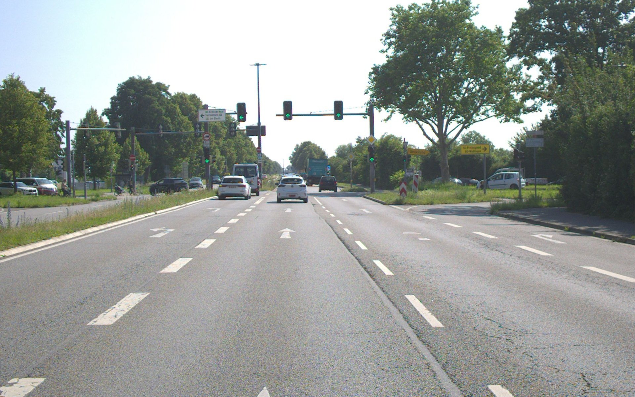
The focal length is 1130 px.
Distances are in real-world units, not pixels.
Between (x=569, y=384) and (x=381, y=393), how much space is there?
1.48 metres

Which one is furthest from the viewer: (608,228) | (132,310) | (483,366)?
(608,228)

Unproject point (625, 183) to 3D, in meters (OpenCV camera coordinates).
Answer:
(10.33, -0.36, 37.78)

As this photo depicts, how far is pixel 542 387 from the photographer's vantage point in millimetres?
8312

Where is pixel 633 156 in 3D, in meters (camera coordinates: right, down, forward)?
(10.21, -1.20, 36.41)

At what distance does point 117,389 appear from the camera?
26.6 feet

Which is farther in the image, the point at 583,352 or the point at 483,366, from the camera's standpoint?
the point at 583,352

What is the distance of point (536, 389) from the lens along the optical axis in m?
8.24

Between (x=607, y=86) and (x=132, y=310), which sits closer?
(x=132, y=310)

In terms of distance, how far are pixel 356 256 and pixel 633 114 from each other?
18909 mm

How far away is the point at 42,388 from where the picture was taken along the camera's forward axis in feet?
26.6

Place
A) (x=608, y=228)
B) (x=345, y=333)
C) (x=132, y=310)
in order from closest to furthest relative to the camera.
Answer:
(x=345, y=333) < (x=132, y=310) < (x=608, y=228)

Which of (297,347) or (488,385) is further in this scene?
(297,347)

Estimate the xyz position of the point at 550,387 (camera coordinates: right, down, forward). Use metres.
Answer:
(1.73, 1.40, 8.30)

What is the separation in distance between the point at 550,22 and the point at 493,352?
4825cm

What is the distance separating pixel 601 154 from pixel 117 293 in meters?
29.1

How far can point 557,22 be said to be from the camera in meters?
56.0

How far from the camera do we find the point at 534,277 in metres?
17.6

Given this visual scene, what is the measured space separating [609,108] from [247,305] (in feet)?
98.0

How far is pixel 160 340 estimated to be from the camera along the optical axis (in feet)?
34.5

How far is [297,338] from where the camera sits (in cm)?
1060

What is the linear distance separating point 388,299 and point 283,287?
180cm

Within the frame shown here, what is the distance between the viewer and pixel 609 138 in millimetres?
39824
